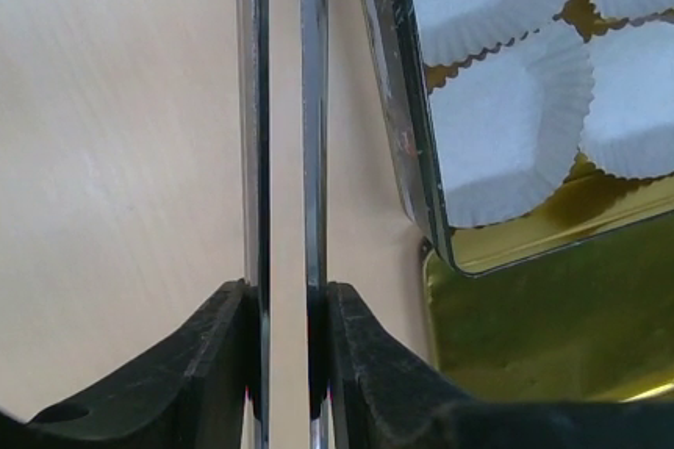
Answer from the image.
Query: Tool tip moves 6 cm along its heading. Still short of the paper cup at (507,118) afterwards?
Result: Yes.
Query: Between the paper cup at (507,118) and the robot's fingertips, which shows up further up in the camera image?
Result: The paper cup at (507,118).
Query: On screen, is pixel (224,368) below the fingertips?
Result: Yes.
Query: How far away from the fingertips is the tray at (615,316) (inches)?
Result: 10.9
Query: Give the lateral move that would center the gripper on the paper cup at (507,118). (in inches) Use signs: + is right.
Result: 3.6
